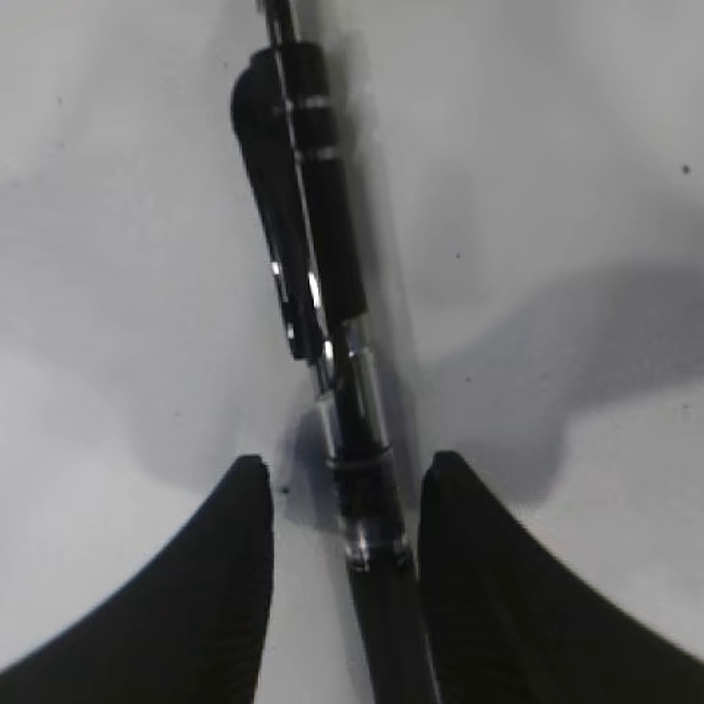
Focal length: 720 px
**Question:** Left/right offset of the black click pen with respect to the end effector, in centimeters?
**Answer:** 0.9 cm left

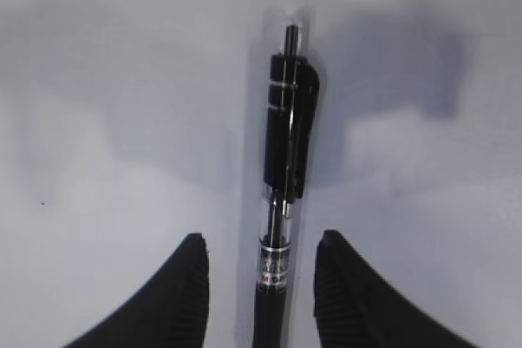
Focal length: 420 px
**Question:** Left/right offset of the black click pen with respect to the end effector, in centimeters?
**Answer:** 1.2 cm right

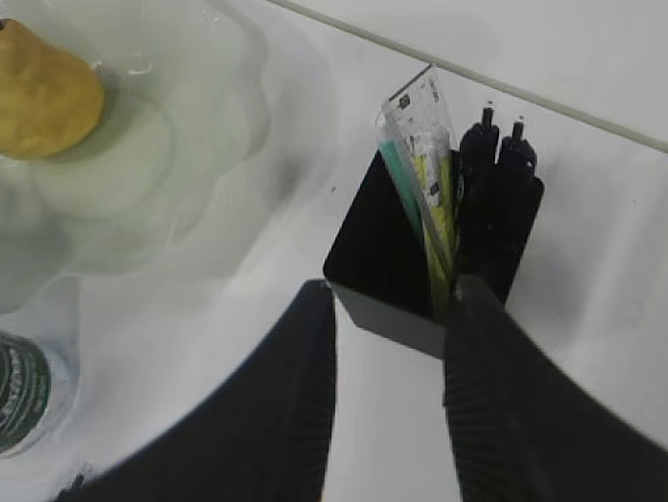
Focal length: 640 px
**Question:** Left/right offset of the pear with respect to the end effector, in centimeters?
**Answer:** 19.7 cm left

